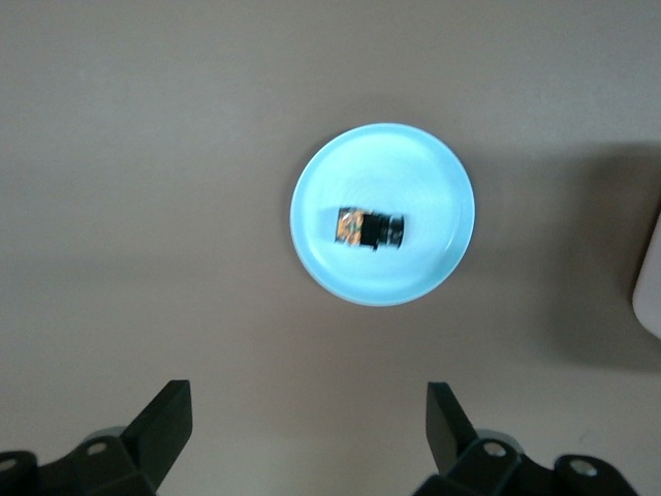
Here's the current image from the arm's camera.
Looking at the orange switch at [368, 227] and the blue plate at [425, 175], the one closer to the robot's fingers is the orange switch.
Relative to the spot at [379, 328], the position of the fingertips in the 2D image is lower.
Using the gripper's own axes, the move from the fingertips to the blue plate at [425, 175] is 4.0 inches right, 4.7 inches up and 9.9 inches forward.
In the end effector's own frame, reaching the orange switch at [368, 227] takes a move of 1.7 inches right, 2.6 inches up and 9.2 inches forward.
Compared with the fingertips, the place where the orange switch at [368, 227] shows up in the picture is higher.
